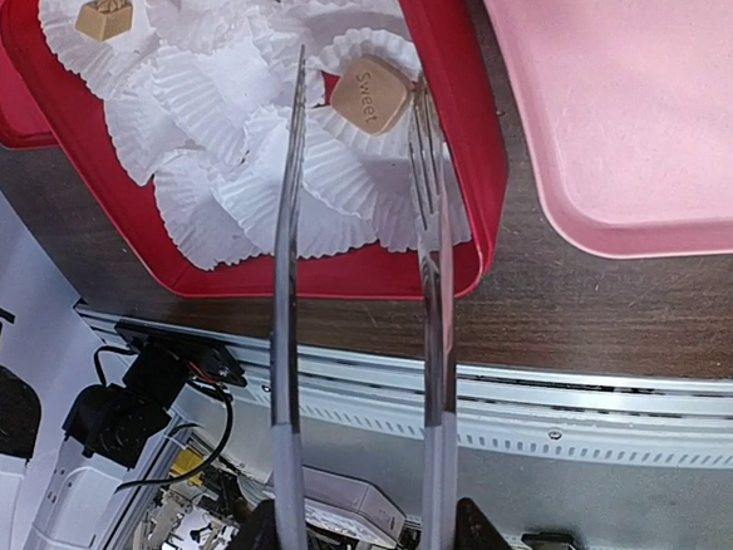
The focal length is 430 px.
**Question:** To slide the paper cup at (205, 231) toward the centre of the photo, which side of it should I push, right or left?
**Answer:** Left.

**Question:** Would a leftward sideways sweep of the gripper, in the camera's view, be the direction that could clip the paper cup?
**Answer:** Yes.

